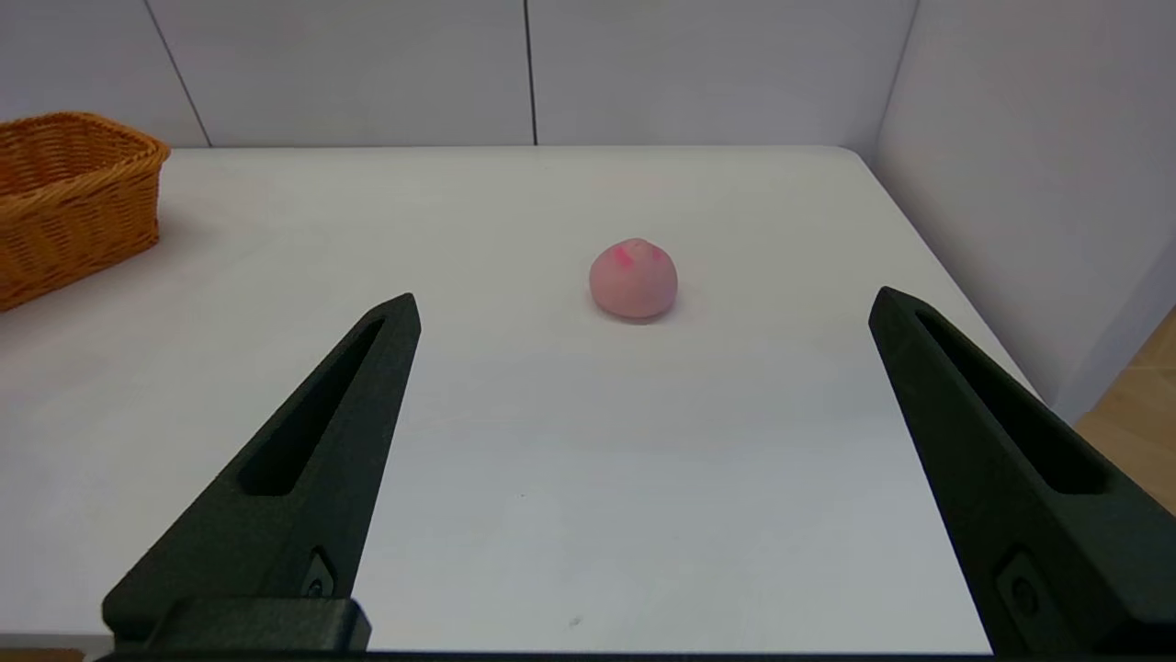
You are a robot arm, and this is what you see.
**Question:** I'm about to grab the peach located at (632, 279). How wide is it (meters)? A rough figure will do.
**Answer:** 0.06m

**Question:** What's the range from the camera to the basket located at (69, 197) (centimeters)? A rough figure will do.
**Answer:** Depth: 43cm.

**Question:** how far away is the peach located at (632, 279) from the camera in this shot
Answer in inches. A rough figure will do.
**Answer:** Looks like 16in.

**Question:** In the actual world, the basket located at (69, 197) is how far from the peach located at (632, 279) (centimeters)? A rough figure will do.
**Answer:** It comes to 42cm.

